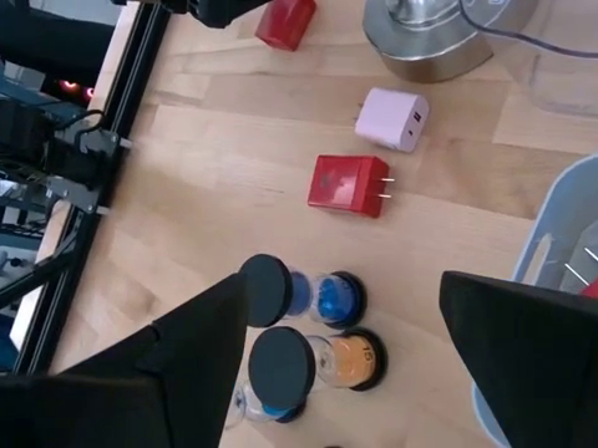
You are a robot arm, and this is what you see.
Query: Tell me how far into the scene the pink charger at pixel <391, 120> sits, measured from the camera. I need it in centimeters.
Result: about 30.4 centimeters
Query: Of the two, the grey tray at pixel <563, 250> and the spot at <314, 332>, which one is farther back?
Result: the spot at <314, 332>
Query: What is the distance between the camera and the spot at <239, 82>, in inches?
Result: about 18.9 inches
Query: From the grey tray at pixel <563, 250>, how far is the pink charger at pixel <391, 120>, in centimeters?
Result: about 14.8 centimeters
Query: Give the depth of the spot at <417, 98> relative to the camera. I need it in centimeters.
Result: about 29.9 centimeters
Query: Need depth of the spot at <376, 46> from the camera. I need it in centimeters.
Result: about 32.0 centimeters
